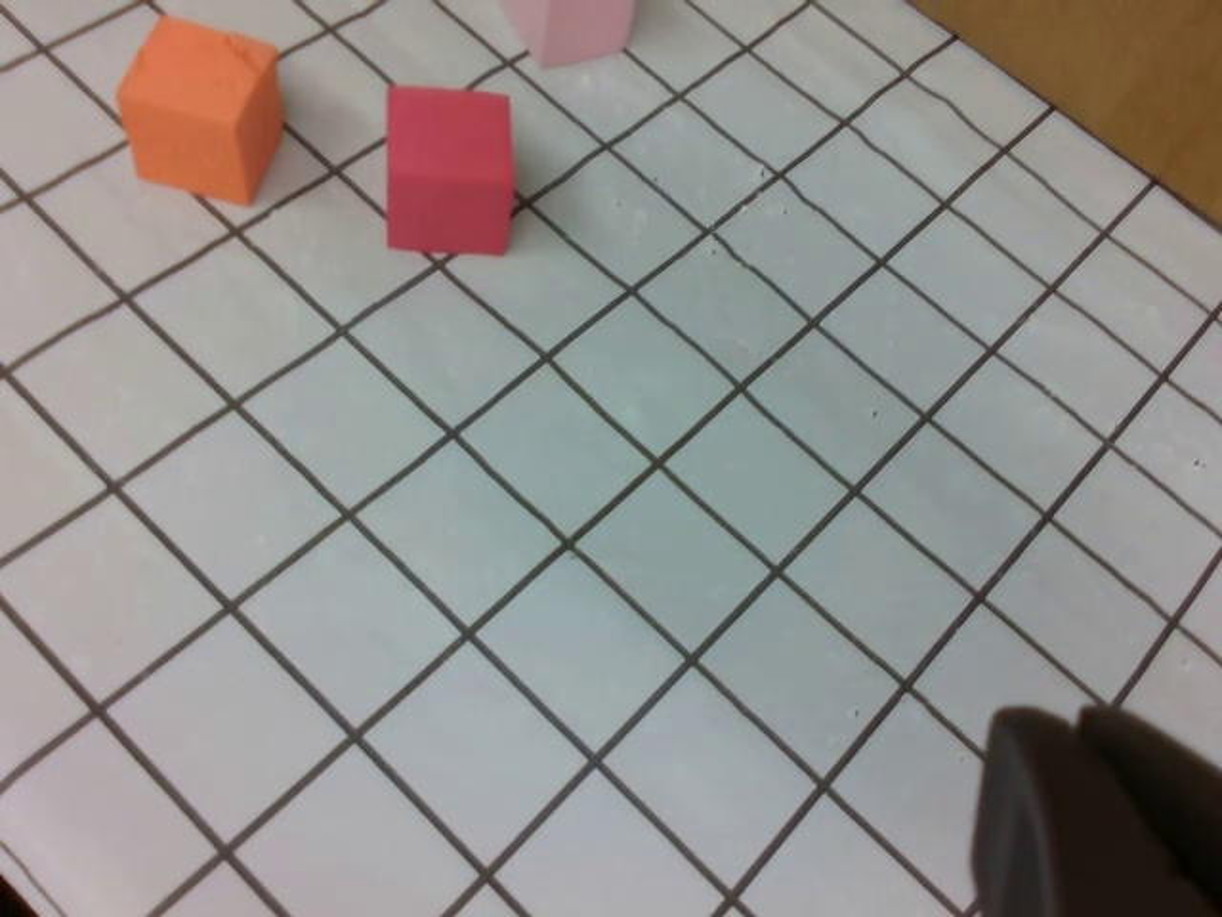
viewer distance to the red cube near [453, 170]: 13.6 inches
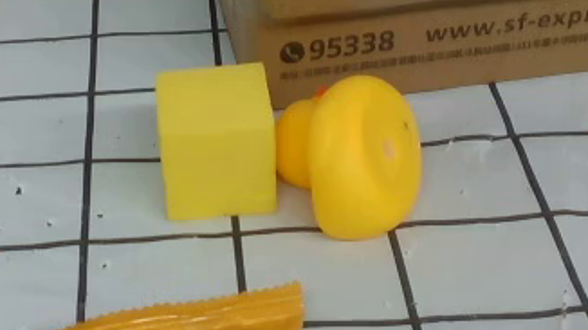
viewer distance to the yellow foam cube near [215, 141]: 13.0 inches
